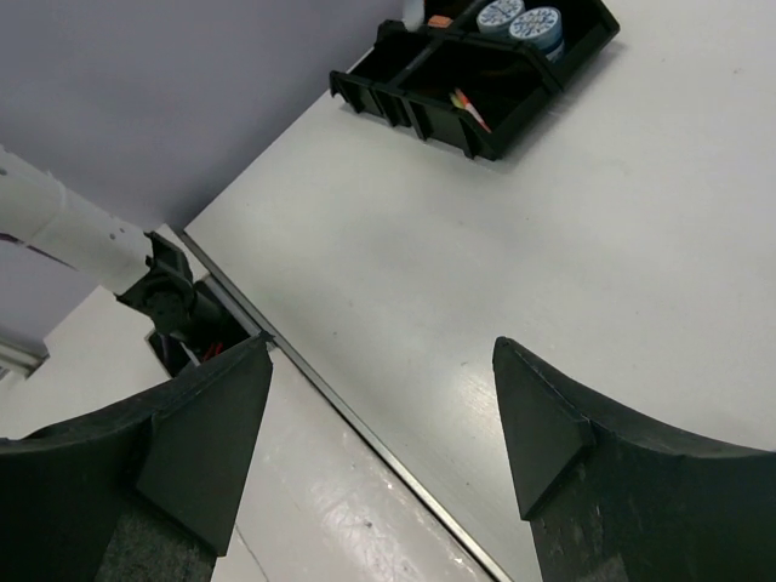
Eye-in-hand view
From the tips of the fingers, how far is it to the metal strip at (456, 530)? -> 12.0 in
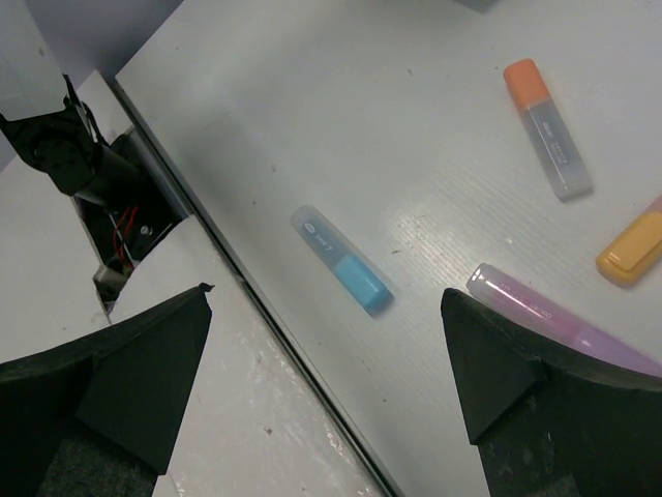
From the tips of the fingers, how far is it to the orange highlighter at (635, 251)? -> 8.0 in
